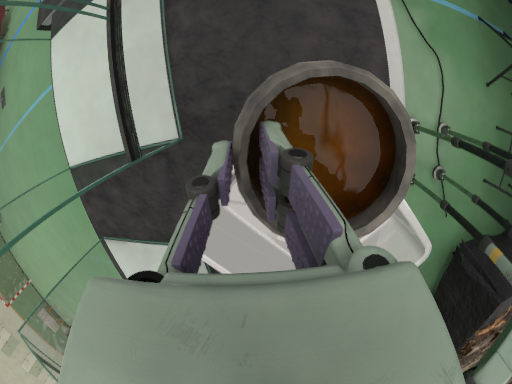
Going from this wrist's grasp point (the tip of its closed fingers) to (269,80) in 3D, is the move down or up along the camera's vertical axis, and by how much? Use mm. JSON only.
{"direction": "up", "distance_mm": 48}

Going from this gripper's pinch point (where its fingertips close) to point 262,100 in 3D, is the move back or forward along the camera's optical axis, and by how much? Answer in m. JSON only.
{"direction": "back", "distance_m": 0.021}

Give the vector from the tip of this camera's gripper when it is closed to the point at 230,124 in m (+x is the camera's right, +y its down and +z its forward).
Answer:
(-0.035, -0.091, 0.189)

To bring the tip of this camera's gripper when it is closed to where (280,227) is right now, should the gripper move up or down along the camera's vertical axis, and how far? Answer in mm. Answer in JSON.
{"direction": "down", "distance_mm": 37}

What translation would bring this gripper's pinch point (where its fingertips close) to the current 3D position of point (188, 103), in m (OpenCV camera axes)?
(-0.107, -0.130, 0.182)

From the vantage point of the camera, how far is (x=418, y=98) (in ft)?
2.642

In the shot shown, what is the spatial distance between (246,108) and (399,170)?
4.57 inches

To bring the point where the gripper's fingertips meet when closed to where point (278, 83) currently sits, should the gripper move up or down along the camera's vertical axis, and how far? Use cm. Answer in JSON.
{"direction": "up", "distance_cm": 4.2}

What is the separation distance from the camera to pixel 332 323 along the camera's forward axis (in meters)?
0.030

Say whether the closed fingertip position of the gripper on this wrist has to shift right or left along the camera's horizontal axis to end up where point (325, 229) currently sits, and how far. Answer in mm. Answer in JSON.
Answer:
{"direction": "right", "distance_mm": 26}

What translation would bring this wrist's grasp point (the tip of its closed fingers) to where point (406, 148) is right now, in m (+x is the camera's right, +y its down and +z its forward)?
(0.105, -0.011, -0.020)

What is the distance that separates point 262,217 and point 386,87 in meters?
0.116

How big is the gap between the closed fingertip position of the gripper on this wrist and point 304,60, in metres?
0.234

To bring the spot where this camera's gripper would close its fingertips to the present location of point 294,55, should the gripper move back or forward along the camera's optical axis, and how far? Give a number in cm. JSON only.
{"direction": "forward", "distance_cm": 12.9}

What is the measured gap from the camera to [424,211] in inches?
42.17

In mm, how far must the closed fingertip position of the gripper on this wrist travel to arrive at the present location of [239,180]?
11

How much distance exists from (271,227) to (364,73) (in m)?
0.116

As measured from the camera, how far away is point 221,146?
0.127 metres

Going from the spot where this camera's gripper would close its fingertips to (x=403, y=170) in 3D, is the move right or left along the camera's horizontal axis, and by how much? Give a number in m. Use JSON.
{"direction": "right", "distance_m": 0.109}

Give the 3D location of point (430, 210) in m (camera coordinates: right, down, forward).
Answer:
(1.200, 0.127, 1.060)
